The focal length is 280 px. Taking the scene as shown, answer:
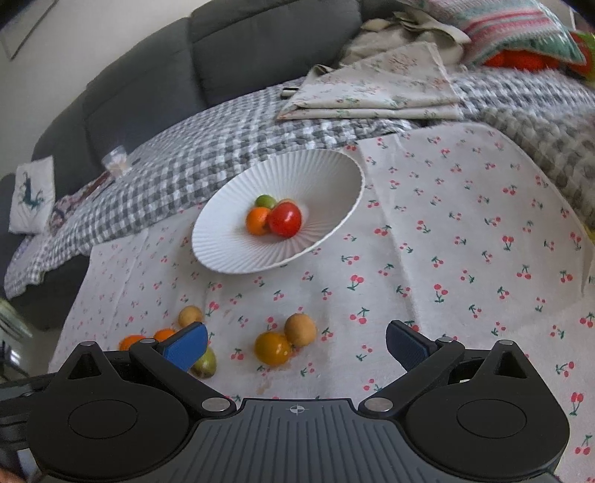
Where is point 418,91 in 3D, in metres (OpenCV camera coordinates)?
(0.201, -0.277, 0.375)

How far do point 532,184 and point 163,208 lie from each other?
1.840 feet

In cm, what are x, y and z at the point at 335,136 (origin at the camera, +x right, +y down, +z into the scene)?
(5.6, -18.4, 39.3)

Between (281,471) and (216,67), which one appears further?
(216,67)

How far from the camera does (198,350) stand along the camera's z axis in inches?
4.47

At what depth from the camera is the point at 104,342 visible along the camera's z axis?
1.056 ft

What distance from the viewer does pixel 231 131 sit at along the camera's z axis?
49.0cm

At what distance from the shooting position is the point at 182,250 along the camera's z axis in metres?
0.39

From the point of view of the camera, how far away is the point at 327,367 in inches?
8.15

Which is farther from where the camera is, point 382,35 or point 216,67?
point 216,67

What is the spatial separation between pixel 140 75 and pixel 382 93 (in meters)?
0.92

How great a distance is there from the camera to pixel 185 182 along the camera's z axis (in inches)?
17.86

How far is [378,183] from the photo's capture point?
332mm

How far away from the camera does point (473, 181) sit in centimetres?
26.4

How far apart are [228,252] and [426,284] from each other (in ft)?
0.69

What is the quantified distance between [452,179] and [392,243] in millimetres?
118

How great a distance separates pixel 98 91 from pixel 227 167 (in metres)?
0.99

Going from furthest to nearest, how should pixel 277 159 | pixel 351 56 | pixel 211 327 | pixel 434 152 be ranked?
pixel 351 56
pixel 277 159
pixel 434 152
pixel 211 327

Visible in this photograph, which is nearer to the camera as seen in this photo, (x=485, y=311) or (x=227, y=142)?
(x=485, y=311)

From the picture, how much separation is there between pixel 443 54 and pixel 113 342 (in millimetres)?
755

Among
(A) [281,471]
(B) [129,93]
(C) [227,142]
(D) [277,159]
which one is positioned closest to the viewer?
(A) [281,471]

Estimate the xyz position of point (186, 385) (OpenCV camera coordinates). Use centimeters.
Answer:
(-3.0, 3.4, 6.5)

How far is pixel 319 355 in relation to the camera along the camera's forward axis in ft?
0.71
